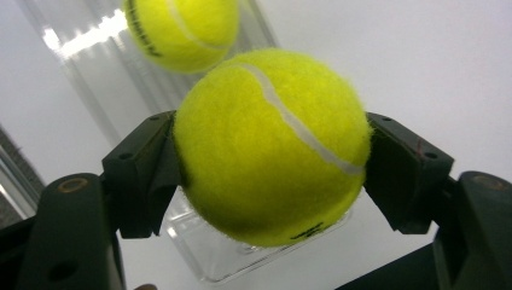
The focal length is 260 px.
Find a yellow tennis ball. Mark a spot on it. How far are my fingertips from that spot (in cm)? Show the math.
Where the fingertips would meet: at (267, 133), depth ≈ 10.8 cm
Yellow tennis ball: at (184, 30), depth ≈ 13.7 cm
Forward = object depth - fingertip depth = 13.7 - 10.8 = 2.9 cm
Right of the fingertips ≈ -4.2 cm
Down from the fingertips ≈ -5.5 cm
Straight-line distance = √(forward² + right² + down²) = √(2.9² + (-4.2)² + (-5.5)²) = 7.5 cm
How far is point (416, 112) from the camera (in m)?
0.220
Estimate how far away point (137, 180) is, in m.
0.072
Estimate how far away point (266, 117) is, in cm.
6.8
